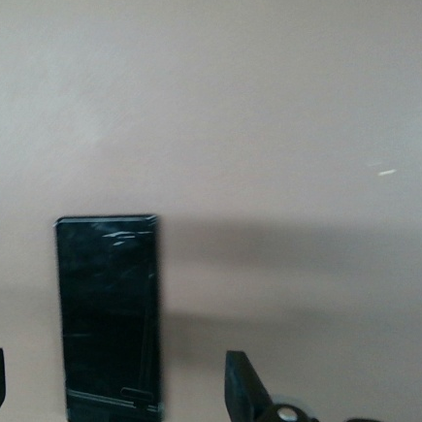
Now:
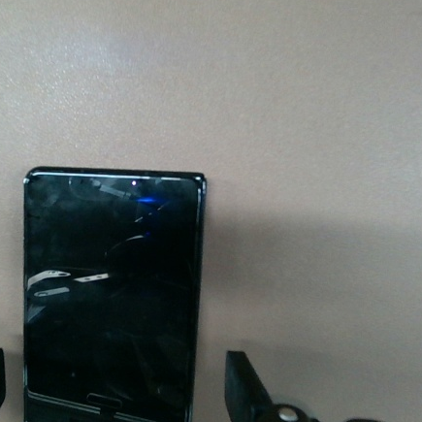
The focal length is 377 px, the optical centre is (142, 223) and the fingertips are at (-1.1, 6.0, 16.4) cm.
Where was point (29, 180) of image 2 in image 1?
[57, 225]
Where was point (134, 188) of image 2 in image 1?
[115, 227]
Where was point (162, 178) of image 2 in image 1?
[130, 223]
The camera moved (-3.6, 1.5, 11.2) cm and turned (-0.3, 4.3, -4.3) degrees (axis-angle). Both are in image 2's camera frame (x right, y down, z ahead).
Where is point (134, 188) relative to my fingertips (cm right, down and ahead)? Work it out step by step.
Match in image 1: (115, 227)
Lens distortion: small
With the camera's turn undone = (115, 227) rotated by (0.3, -4.3, 4.3) degrees = (86, 222)
Disparity in x = 86 - 134 = -48 px
Pixels from centre = 86 - 142 = -56 px
Depth = (focal length * move right - pixels from centre * move ahead) / disparity = (377 * (-3.6) - (-56) * 11.2) / (-48) = (-1357.2 - (-627.2)) / (-48) = -730 / (-48) = 15.2 cm
Right of the camera = (x - centre x) * depth / focal length = (134 - 142) * 15.2 / 377 = -0.3 cm
Down from the camera = (y - centre y) * depth / focal length = (188 - 223) * 15.2 / 377 = -1.4 cm
Offset = (right, down, depth) - fingertips = (-0.3, -1.4, 15.2) - (-1.1, 6.0, 16.4) = (0.8, -7.4, -1.2) cm
Between the fingers? no
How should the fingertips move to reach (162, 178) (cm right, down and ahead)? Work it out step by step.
Match in image 1: (130, 223)
Lens distortion: small
With the camera's turn undone = (130, 223) rotated by (0.3, -4.3, 4.3) degrees = (102, 219)
Disparity in x = 102 - 162 = -60 px
Pixels from centre = 102 - 142 = -40 px
Depth = (focal length * move right - pixels from centre * move ahead) / disparity = (377 * (-3.6) - (-40) * 11.2) / (-60) = (-1357.2 - (-448)) / (-60) = -909.2 / (-60) = 15.2 cm
Right of the camera = (x - centre x) * depth / focal length = (162 - 142) * 15.2 / 377 = 0.8 cm
Down from the camera = (y - centre y) * depth / focal length = (178 - 223) * 15.2 / 377 = -1.8 cm
Offset = (right, down, depth) - fingertips = (0.8, -1.8, 15.2) - (-1.1, 6.0, 16.4) = (1.9, -7.8, -1.2) cm
Between the fingers? no
